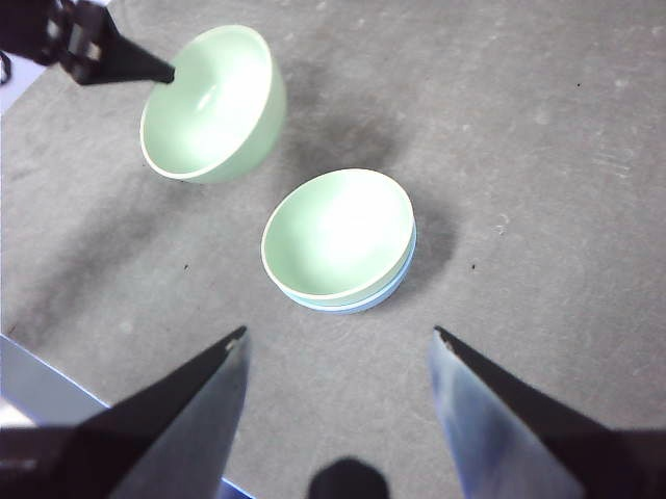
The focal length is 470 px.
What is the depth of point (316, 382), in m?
0.414
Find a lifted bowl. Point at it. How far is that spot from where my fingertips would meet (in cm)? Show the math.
Where the fingertips would meet: pixel (345, 360), depth ≈ 12.3 cm
Lifted bowl: pixel (212, 104), depth ≈ 46.3 cm
Ahead = object depth − fingertip depth = 46.3 − 12.3 = 34.0 cm
Right of the fingertips ≈ -12.7 cm
Down from the fingertips ≈ -17.1 cm
Distance = √(ahead² + right² + down²) = √(34.0² + (-12.7)² + (-17.1)²) = 40.1 cm
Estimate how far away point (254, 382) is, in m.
0.428
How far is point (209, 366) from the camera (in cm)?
10.2
